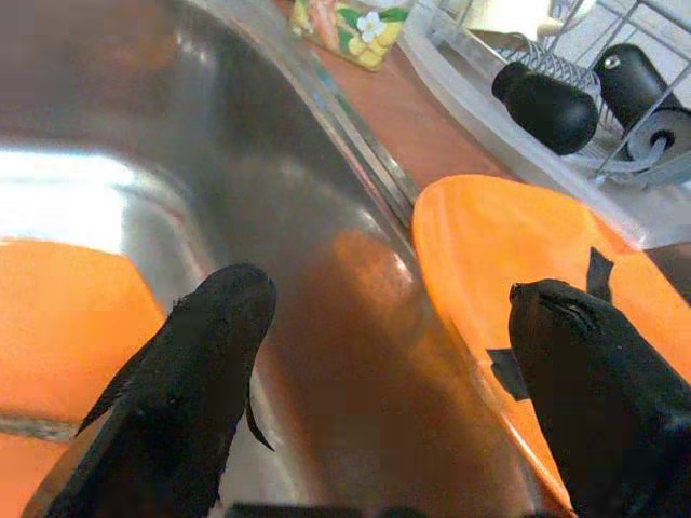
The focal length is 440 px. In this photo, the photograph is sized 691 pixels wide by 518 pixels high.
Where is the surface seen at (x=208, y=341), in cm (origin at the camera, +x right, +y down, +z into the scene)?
(-2.2, 1.3, 7.0)

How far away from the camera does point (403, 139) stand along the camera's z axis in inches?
10.94

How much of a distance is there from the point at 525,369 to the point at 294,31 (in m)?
0.28

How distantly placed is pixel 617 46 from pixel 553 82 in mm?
253

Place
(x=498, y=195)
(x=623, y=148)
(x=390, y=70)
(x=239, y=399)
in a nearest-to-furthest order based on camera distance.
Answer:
(x=239, y=399)
(x=498, y=195)
(x=390, y=70)
(x=623, y=148)

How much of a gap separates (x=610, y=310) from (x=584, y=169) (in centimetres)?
30.3

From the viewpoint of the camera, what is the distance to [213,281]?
0.293 feet

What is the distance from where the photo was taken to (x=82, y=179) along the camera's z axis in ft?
1.02

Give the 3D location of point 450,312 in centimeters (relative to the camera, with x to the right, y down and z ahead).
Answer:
(3.3, 1.8, 14.3)

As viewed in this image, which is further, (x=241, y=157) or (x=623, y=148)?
(x=623, y=148)

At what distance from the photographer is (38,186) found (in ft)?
0.98

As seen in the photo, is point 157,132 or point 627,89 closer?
point 157,132

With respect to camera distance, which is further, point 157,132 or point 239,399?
point 157,132

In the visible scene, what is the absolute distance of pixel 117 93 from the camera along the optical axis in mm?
285

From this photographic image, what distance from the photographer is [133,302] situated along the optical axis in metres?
0.27

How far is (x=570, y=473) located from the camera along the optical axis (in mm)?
75

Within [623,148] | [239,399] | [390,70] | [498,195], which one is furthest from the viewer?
[623,148]

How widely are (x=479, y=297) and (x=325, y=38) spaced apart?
0.772 ft

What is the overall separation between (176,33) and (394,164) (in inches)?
6.25

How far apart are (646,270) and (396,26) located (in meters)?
0.23

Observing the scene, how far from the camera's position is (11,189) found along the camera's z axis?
0.29 meters

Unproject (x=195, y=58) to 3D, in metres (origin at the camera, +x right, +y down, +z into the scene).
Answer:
(-0.096, -0.126, 0.272)

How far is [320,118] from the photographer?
0.24 metres
